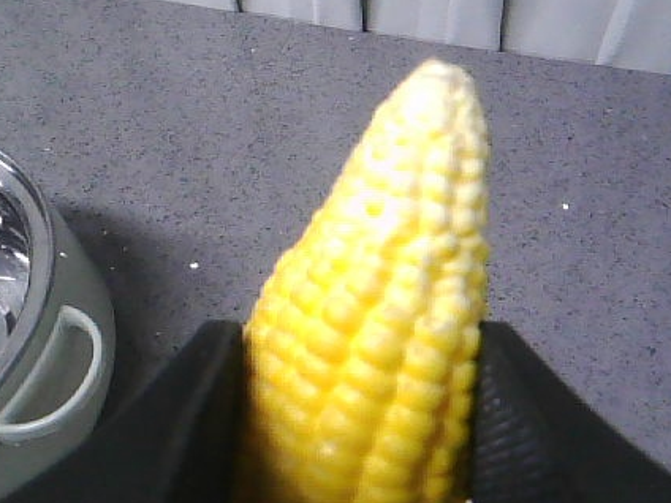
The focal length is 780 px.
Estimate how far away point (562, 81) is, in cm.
67.9
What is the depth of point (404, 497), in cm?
10.5
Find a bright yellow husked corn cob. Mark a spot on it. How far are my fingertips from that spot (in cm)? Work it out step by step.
Where the fingertips would meet: at (361, 379), depth ~ 12.0 cm
Bright yellow husked corn cob: at (350, 492), depth ~ 10.4 cm
Forward = object depth - fingertip depth = 10.4 - 12.0 = -1.6 cm
Right of the fingertips ~ -0.2 cm
Down from the fingertips ~ 1.1 cm
Straight-line distance = sqrt(forward**2 + right**2 + down**2) = sqrt((-1.6)**2 + (-0.2)**2 + 1.1**2) = 2.0 cm
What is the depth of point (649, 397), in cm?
50.4
